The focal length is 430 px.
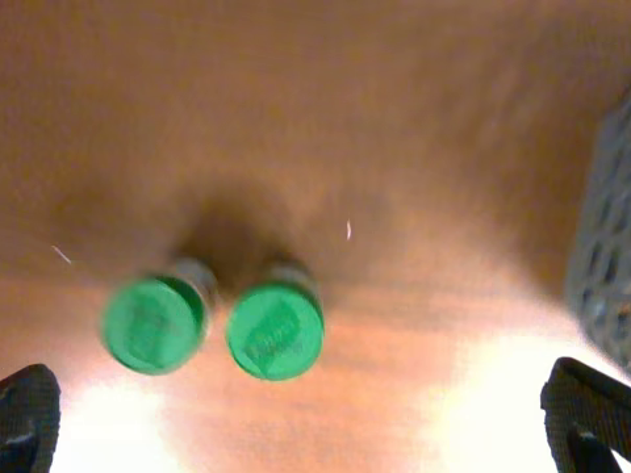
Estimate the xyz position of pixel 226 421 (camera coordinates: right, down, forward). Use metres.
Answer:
(-0.081, 0.170, 0.393)

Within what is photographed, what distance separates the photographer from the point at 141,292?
29.7 cm

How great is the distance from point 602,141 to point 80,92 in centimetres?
44.4

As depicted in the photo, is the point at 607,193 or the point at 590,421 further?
the point at 607,193

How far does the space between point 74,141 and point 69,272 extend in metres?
0.12

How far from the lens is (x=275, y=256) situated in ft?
1.23

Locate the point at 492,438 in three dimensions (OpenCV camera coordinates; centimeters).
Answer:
(16.3, 18.6, 38.6)

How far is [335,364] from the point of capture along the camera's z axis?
1.259ft

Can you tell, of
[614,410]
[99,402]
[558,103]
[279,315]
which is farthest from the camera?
[99,402]

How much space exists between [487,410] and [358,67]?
0.33 metres

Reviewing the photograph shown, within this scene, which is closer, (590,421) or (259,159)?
(590,421)

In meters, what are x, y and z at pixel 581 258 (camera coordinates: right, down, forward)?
(0.217, 0.018, 0.341)

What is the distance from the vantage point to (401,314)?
377 millimetres

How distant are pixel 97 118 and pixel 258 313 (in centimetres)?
22.6

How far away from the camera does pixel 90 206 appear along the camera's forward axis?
0.38 meters

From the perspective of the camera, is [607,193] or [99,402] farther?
[99,402]

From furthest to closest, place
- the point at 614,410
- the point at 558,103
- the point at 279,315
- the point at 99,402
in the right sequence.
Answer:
1. the point at 99,402
2. the point at 558,103
3. the point at 279,315
4. the point at 614,410

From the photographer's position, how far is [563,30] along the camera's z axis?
34.8 centimetres

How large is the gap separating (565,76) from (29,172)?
468mm

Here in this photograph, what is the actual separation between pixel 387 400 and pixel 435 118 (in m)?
0.25

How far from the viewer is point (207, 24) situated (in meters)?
0.36

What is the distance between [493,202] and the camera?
365 millimetres

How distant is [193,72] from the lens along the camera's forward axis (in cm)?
36.2
